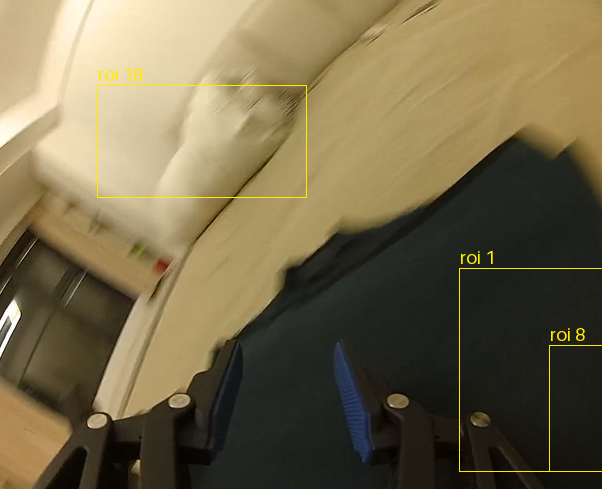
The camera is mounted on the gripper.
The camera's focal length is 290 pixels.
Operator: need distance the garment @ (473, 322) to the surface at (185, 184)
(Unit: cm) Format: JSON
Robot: {"value_cm": 129.8}
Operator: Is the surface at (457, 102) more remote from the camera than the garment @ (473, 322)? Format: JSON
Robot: {"value": true}
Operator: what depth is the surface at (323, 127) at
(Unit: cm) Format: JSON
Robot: {"value_cm": 73.7}
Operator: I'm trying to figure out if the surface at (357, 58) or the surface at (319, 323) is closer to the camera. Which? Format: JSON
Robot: {"value": "surface at (319, 323)"}
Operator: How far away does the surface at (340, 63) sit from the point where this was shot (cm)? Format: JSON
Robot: {"value_cm": 123.5}
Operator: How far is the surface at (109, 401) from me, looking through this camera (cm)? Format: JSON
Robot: {"value_cm": 188.2}
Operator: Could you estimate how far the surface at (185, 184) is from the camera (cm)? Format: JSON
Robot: {"value_cm": 123.0}
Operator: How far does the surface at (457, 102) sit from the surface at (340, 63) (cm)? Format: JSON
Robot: {"value_cm": 119.5}
